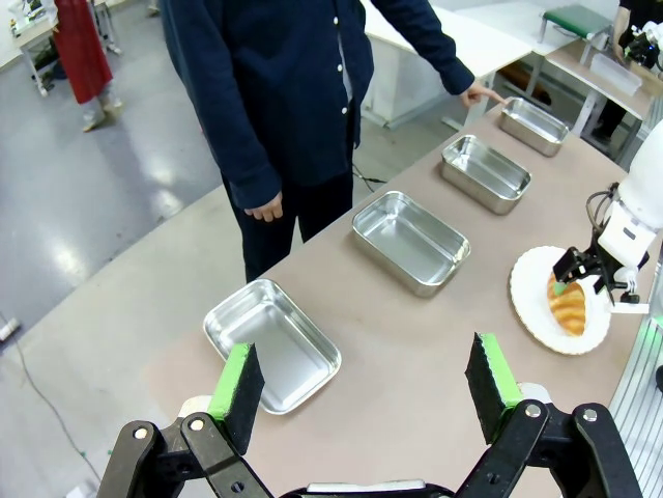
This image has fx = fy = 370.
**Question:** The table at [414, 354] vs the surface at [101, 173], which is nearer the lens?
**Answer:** the table at [414, 354]

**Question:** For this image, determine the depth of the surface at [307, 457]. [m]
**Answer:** 0.469 metres

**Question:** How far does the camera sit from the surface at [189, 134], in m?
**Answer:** 2.308 metres

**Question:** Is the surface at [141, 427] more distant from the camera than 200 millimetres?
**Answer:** no

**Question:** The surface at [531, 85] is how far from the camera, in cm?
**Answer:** 221.1 centimetres

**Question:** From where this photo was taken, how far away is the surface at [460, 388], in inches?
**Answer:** 20.9 inches

